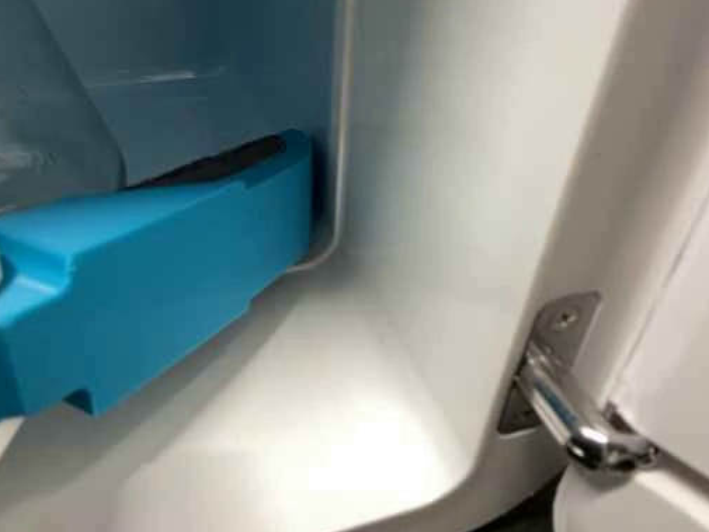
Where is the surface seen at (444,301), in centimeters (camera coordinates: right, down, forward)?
(1.7, 0.6, 11.5)

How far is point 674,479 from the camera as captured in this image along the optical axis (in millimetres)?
105

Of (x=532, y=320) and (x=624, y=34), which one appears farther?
(x=532, y=320)

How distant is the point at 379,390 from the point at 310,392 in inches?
0.60

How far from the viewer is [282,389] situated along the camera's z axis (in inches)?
5.33

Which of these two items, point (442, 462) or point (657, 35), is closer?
point (657, 35)

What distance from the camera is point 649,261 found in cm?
9.5

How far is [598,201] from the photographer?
0.088 m

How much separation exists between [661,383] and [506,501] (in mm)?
58

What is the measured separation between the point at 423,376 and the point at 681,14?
79 mm

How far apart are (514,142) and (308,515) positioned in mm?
80

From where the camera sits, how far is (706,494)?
0.333 ft

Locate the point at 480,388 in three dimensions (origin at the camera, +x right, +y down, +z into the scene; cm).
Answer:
(2.3, 2.2, 11.2)

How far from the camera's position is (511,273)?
0.322 feet

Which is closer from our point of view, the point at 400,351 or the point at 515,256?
the point at 515,256

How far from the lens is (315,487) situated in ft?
0.407

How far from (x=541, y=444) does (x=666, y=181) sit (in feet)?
0.203

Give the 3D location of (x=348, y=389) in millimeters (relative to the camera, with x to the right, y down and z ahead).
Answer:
(-1, 27, 137)

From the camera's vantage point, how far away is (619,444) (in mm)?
102

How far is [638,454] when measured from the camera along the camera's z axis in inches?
4.04
